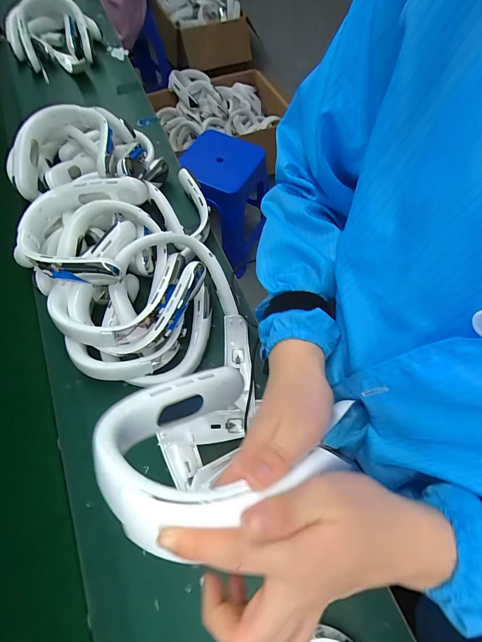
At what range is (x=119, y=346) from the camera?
508 mm

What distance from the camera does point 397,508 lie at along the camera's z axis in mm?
201

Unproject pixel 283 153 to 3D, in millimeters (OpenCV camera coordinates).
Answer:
(43, -170, 324)

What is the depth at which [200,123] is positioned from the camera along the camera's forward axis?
5.562ft

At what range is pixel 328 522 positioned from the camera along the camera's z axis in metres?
0.182

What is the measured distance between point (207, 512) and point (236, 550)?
0.082ft

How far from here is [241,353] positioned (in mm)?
590

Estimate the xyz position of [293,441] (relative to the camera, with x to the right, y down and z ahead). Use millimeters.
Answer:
(34, 79, 209)

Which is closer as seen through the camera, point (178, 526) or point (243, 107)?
point (178, 526)

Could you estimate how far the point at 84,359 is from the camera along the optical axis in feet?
1.646

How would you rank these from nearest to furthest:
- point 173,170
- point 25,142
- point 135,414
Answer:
point 135,414 → point 25,142 → point 173,170

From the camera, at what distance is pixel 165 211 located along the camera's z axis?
67.6 centimetres

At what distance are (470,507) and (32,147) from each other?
889 millimetres

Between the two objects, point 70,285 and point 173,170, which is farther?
point 173,170

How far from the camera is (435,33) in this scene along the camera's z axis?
151 millimetres

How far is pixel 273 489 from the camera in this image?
7.71 inches

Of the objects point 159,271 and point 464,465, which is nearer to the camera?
point 464,465

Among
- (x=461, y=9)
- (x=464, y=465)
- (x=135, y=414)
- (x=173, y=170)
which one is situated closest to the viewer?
(x=461, y=9)

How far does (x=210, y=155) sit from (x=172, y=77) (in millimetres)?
661

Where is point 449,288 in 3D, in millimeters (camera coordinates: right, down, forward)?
(126, -20, 193)

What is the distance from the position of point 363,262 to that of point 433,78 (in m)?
0.110

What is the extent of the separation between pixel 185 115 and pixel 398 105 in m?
1.869

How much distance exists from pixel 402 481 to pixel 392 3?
1.082ft
